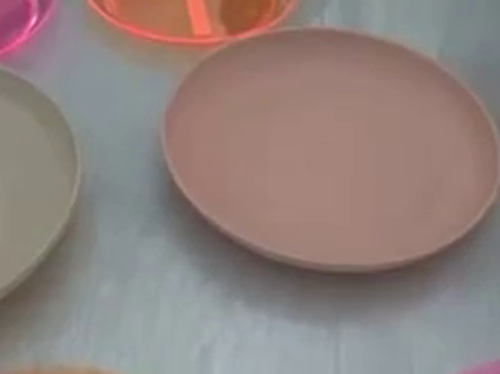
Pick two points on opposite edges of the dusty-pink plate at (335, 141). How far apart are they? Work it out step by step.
Actual span ≈ 18.9 cm
Opposite edges: (164, 150), (498, 150)
Span in pixels = 498 - 164 = 334 px
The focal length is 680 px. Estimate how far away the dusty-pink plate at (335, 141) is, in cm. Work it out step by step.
Distance = focal length × actual span / span in pixels = 680 × 18.9 / 334 = 38.5 cm
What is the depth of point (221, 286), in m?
0.35
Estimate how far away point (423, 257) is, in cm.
33.7
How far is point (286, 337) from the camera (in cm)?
33.3
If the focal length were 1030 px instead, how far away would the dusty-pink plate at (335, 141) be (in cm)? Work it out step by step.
Distance = focal length × actual span / span in pixels = 1030 × 18.9 / 334 = 58.3 cm
